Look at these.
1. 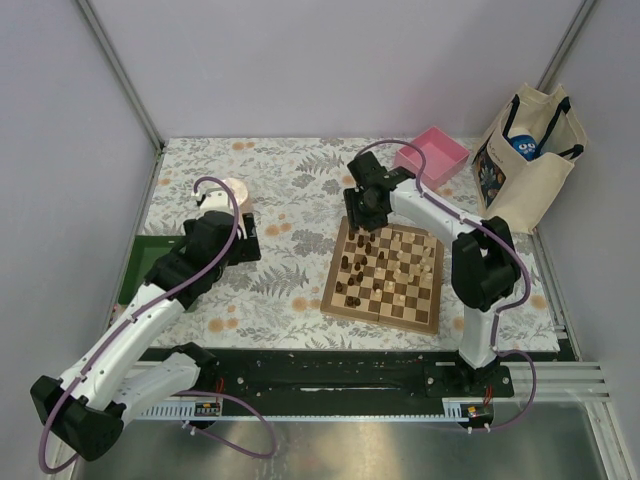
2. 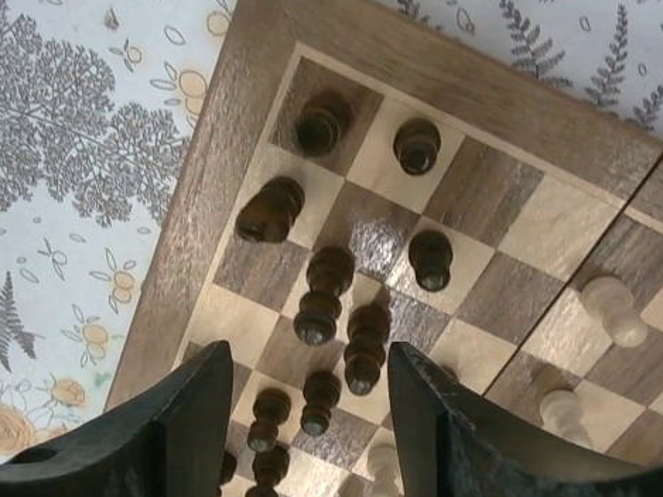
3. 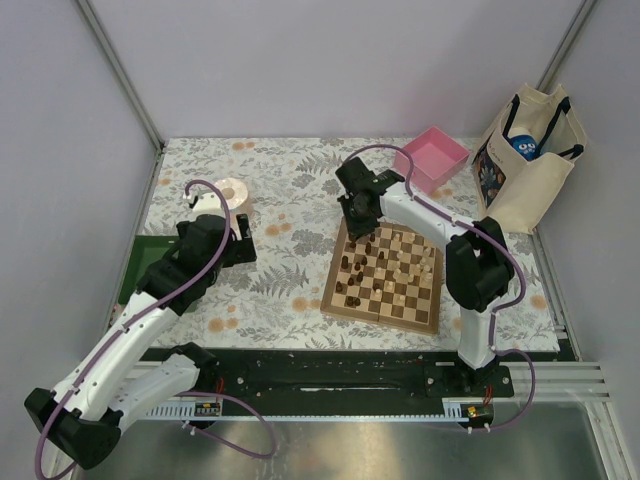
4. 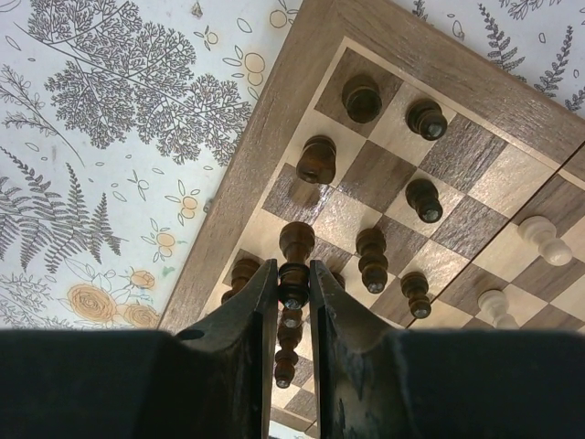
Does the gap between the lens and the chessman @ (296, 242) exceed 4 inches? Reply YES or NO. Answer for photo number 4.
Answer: YES
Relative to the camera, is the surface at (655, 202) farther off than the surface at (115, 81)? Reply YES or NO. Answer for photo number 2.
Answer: NO
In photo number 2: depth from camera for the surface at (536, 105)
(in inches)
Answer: 7.1 inches
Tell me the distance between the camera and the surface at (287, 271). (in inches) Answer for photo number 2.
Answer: 8.3 inches
